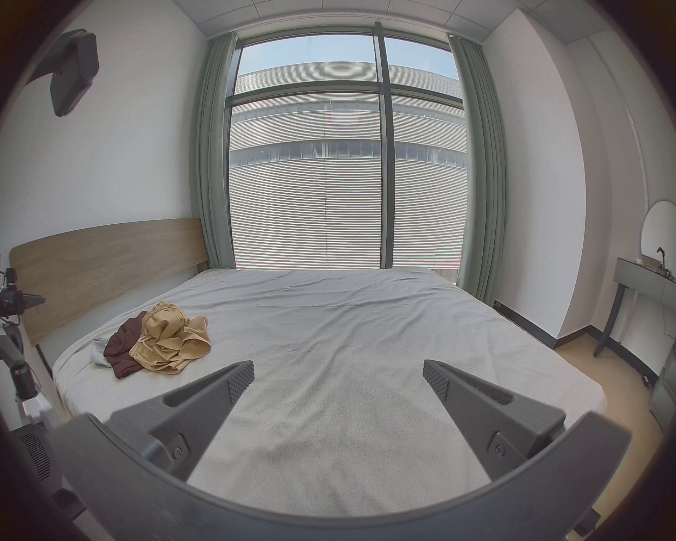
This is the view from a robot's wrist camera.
The estimated depth of pixel [370, 150] from the camera is 140 centimeters.
The z-distance from the camera to pixel [311, 182] is 146 centimeters.
The Euclidean distance from pixel [439, 254] to pixel [194, 138] measures 245 centimeters.
In camera coordinates, pixel [395, 432] has a depth of 27 centimeters.
